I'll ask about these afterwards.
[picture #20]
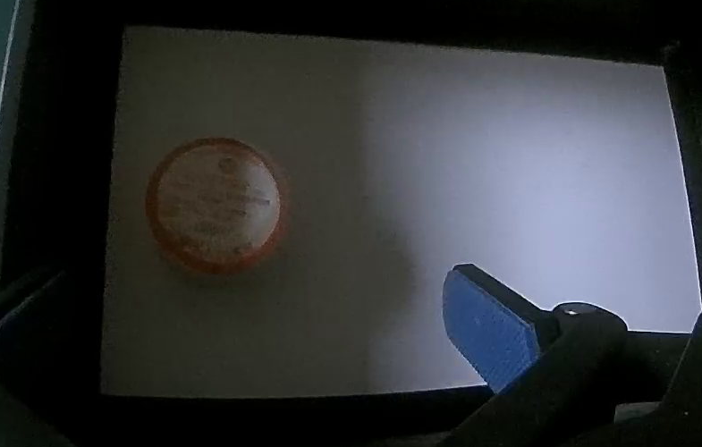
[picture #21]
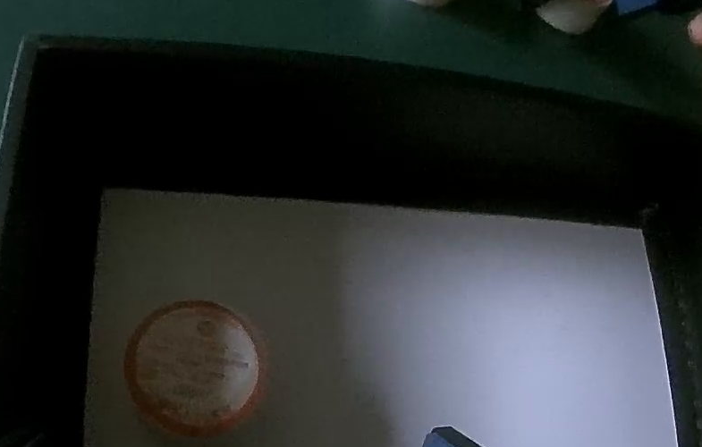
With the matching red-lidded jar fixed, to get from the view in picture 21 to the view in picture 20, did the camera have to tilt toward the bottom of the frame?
yes
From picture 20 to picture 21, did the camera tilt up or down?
up
